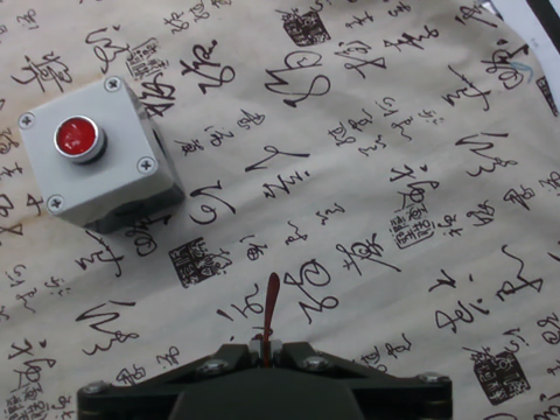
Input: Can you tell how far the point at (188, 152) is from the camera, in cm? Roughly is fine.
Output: 41 cm
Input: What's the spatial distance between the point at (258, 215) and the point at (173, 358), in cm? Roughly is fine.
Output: 12 cm
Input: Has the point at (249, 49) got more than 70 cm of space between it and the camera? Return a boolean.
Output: false
